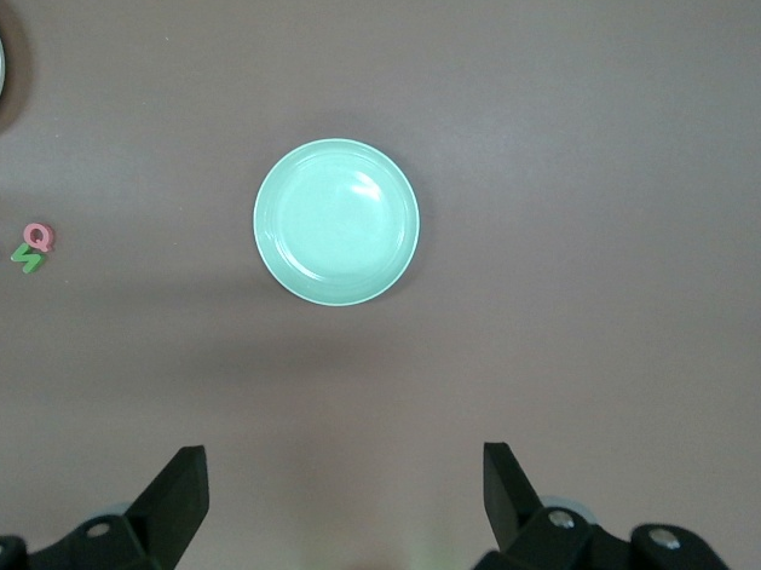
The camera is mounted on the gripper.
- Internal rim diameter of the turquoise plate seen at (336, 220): 18.7cm
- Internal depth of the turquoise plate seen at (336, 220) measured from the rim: 1.9cm
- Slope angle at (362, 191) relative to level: 1°
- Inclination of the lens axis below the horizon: 80°
